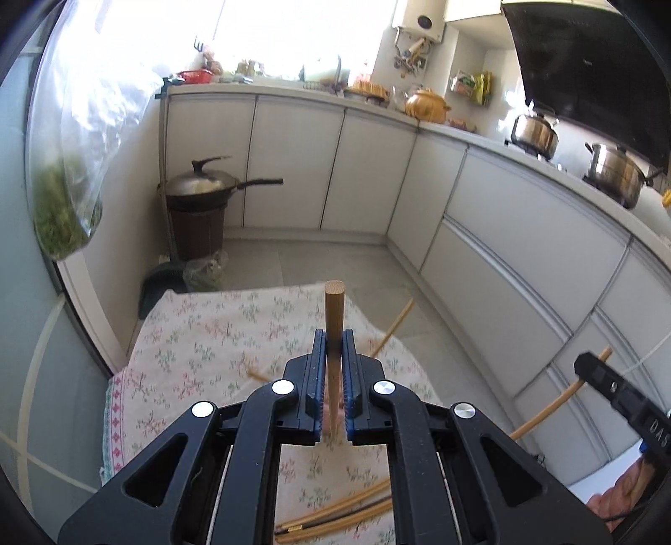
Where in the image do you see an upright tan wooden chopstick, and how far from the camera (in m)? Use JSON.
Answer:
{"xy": [334, 319], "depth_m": 0.107}

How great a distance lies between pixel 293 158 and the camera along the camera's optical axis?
42.79 inches

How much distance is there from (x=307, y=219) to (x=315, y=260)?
0.221 m

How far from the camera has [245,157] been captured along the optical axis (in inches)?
40.06

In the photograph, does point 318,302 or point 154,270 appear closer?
point 318,302

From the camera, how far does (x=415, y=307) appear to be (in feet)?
3.707

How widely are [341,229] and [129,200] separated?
3.464ft

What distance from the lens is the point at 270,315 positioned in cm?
54.8

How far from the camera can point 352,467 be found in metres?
0.318

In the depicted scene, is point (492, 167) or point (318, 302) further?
point (492, 167)

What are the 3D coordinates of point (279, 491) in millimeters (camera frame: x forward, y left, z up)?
(264, 80, -313)

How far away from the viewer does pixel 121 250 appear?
0.604 meters

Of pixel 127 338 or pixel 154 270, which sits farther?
pixel 154 270

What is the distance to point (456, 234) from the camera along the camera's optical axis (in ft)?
3.143

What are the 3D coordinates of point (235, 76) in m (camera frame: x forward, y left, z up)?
(1.105, 0.584, 1.160)

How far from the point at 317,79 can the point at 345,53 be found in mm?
363

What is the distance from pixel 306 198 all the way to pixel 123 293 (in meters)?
0.922

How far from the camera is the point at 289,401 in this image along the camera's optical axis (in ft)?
0.239
